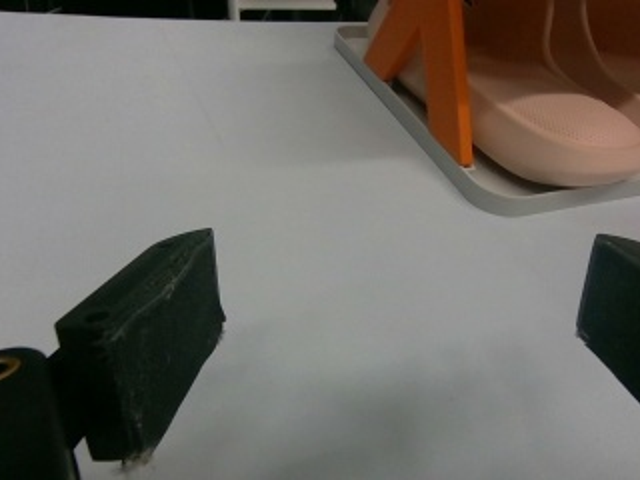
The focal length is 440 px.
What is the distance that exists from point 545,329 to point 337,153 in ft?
0.466

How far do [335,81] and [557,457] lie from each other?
0.899ft

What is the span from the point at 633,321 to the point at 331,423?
0.289ft

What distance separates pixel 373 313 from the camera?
0.164 m

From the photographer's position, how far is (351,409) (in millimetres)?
136

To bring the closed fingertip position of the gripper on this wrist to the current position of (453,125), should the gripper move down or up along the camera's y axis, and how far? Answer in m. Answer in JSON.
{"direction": "up", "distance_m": 0.068}

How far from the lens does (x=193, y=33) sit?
371 mm

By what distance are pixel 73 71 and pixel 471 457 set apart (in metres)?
0.324

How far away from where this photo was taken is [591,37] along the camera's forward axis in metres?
0.273

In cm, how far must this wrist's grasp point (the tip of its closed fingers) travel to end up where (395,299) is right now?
6.0

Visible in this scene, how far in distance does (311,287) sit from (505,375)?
0.256ft

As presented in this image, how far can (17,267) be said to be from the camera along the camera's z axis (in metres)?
0.174

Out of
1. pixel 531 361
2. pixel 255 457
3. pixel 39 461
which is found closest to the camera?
pixel 39 461

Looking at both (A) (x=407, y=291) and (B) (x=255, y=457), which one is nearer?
(B) (x=255, y=457)

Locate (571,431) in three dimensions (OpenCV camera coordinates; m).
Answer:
(0.080, 0.061, 0.131)

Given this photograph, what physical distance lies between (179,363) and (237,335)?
0.243ft

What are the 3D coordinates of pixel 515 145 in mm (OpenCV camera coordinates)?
(100, -49, 213)

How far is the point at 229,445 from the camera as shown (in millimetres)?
127

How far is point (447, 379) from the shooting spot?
144mm

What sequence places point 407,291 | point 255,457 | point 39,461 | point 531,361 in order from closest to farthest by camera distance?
1. point 39,461
2. point 255,457
3. point 531,361
4. point 407,291

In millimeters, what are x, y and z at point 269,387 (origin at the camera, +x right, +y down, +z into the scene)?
(-16, 47, 141)

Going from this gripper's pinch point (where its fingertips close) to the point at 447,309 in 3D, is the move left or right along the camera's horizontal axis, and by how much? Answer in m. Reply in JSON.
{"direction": "right", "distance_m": 0.030}

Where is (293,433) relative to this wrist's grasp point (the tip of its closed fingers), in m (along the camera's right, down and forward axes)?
(-0.028, 0.050, 0.018)

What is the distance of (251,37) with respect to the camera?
374 mm

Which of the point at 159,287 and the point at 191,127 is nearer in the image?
the point at 159,287

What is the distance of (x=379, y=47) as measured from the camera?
0.287 meters

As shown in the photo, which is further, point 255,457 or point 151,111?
point 151,111
